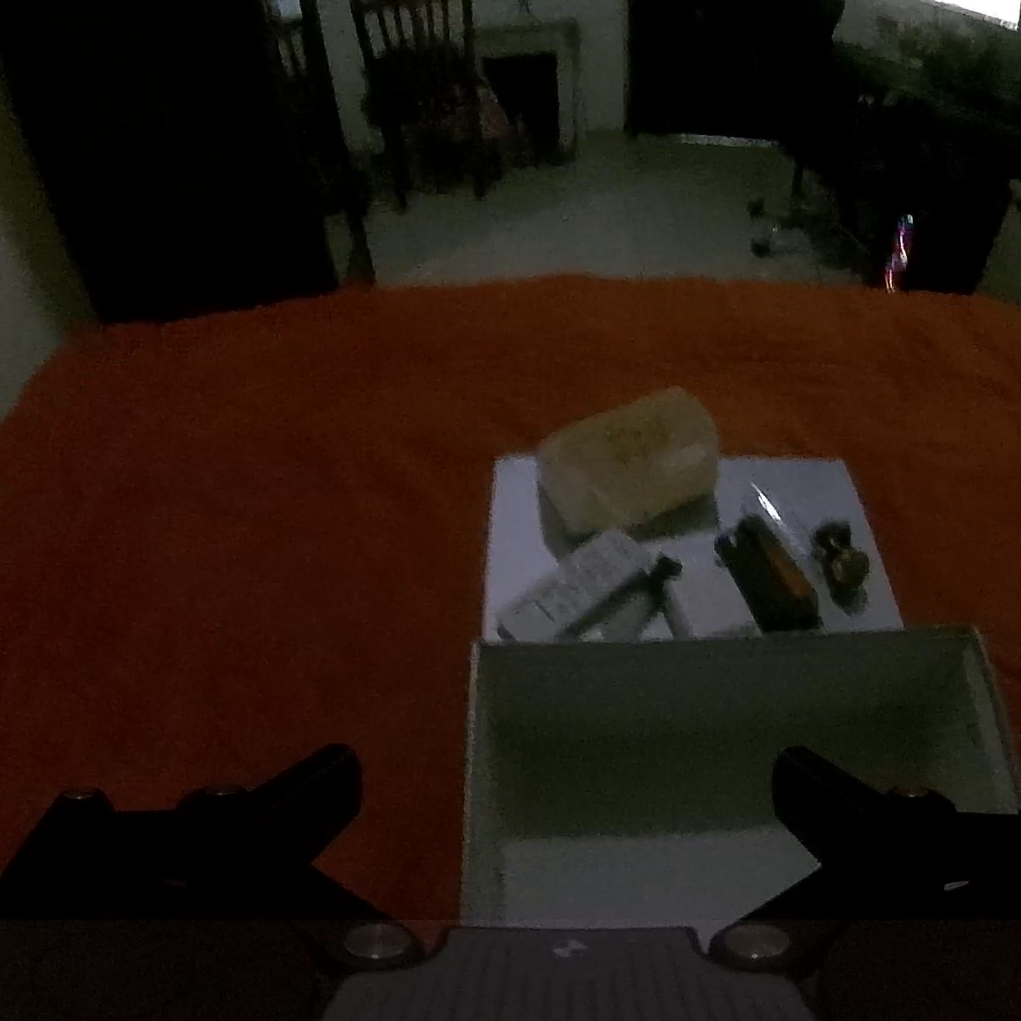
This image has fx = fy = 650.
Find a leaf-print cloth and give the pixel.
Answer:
Not in frame.
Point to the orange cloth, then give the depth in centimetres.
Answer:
x=229, y=520, 60.6cm
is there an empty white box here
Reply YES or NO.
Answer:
YES.
